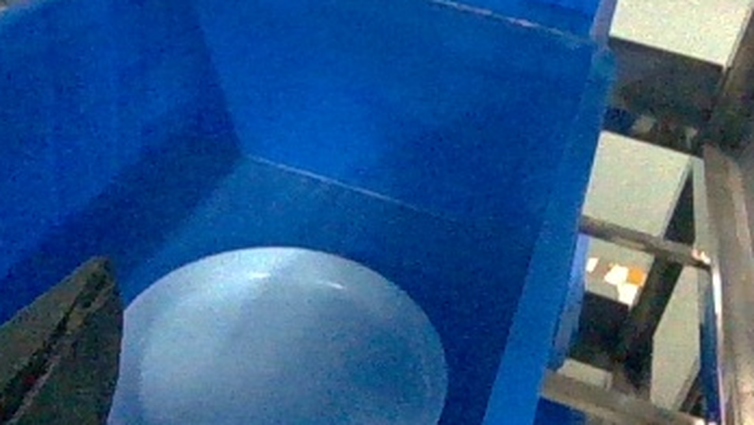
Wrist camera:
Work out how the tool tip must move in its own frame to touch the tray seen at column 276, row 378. left by 8.4 centimeters, down by 31.6 centimeters, forward by 26.9 centimeters
